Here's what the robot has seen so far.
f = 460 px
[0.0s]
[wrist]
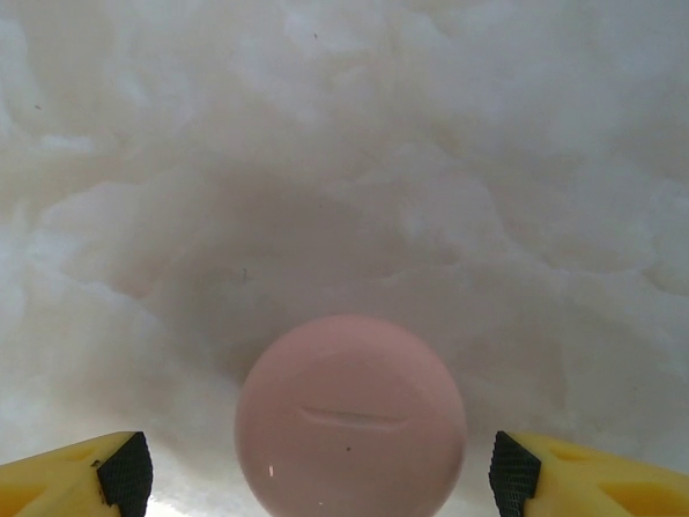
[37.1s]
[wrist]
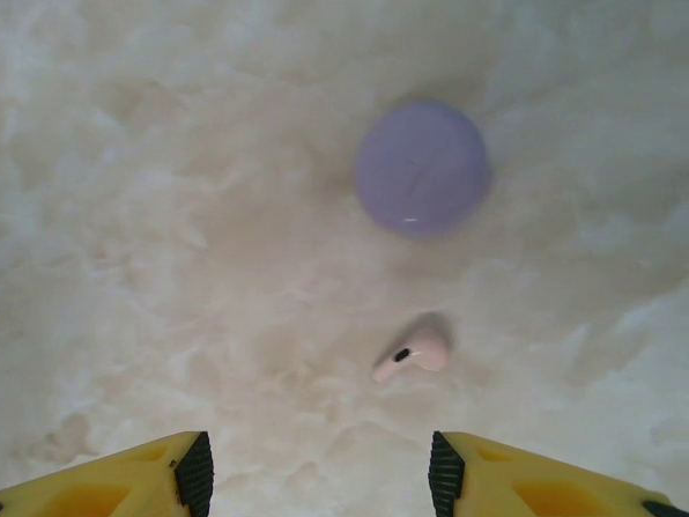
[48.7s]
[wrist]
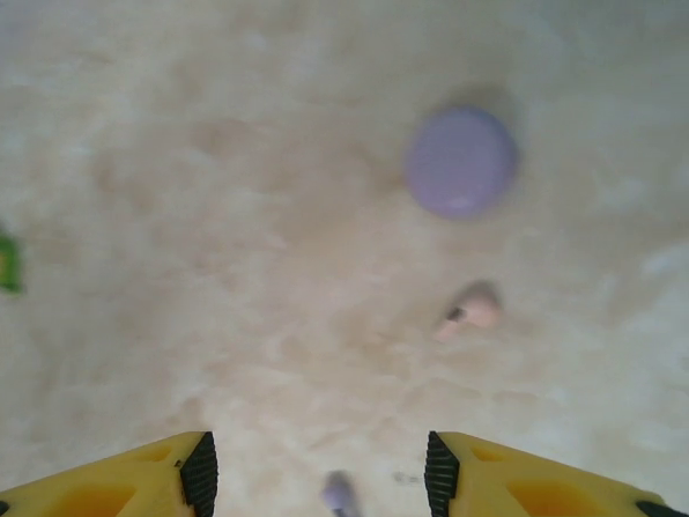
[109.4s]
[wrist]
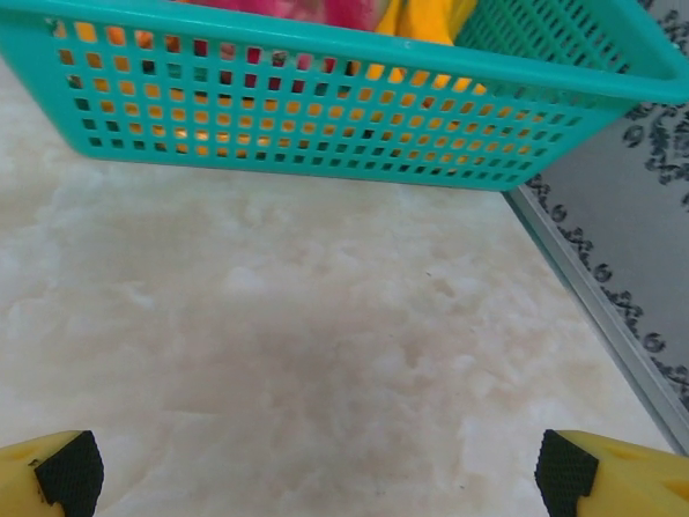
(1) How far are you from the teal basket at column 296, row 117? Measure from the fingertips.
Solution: ~174mm
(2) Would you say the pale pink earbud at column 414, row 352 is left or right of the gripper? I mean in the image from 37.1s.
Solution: Right
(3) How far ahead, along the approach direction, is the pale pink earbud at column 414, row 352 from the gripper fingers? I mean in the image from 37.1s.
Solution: ~81mm
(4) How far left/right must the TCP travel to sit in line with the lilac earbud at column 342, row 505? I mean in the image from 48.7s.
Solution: Right by 12mm
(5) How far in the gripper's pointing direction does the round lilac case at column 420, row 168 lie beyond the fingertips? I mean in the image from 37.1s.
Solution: ~93mm
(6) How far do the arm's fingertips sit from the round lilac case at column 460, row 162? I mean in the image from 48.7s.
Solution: ~148mm
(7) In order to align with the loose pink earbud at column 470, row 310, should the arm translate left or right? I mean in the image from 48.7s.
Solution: Right
